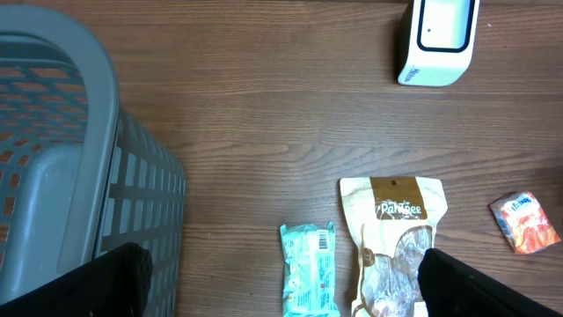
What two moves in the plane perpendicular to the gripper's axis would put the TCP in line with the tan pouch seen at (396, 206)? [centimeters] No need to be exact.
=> In the gripper's frame, pointing the fingers straight at the tan pouch seen at (396, 206) calls for a shift of 16 centimeters to the right and 16 centimeters down.
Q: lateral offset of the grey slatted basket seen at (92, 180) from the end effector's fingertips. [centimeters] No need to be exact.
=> 9 centimeters to the left to line up with the grey slatted basket seen at (92, 180).
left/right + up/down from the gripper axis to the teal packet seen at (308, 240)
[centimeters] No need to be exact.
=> The alignment correction needed for the teal packet seen at (308, 240) in the gripper's frame is 4 centimeters to the right and 20 centimeters down.
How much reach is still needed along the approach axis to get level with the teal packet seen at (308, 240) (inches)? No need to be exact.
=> About 9 inches.
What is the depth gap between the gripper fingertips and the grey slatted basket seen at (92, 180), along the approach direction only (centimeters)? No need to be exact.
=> 4 centimeters along the approach axis.
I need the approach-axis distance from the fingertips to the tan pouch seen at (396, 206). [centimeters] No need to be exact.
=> It's 25 centimeters.
